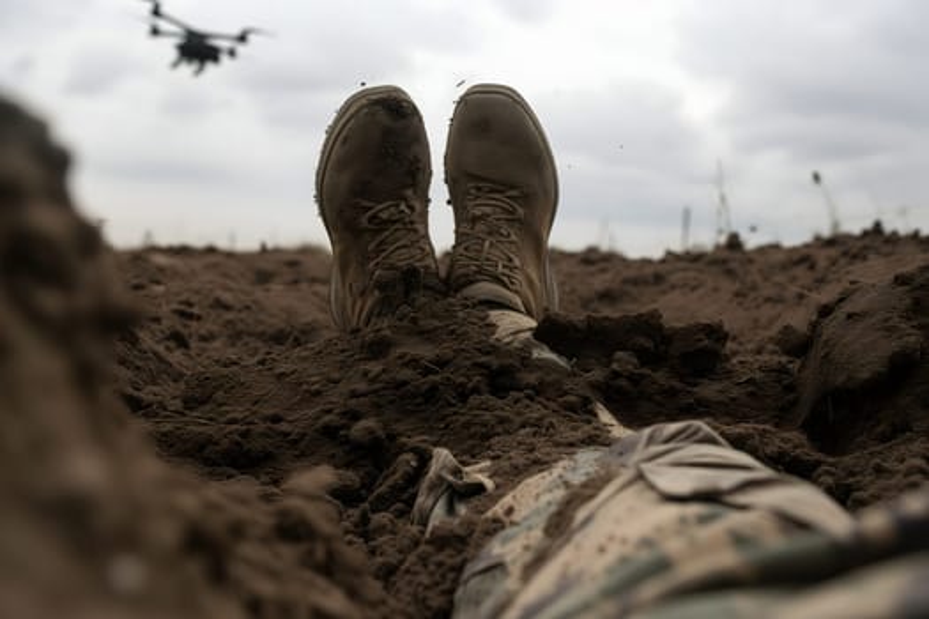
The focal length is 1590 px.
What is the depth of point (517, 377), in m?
1.36
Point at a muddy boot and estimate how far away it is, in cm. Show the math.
Pixel: (376, 207)
Endpoints: (374, 322), (376, 87)
Size in pixels = sqrt((376 - 374)^2 + (322 - 87)^2) = 235 px
Actual size: about 23.6 cm
Distance = focal length * actual size / size in pixels = 1590 * 23.6 / 235 = 159.7 cm
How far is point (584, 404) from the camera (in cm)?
133.8
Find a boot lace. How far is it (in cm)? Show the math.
Pixel: (489, 236)
Endpoints: (487, 278), (494, 184)
Size in pixels = sqrt((494 - 487)^2 + (278 - 184)^2) = 94 px
Actual size: about 9.6 cm
Distance = focal length * actual size / size in pixels = 1590 * 9.6 / 94 = 162.4 cm
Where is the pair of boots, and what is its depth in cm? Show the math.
Pixel: (399, 204)
Endpoints: (321, 207), (556, 200)
Size in pixels = sqrt((556 - 321)^2 + (207 - 200)^2) = 235 px
Actual size: about 23.8 cm
Distance = focal length * actual size / size in pixels = 1590 * 23.8 / 235 = 161.0 cm
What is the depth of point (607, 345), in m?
1.45
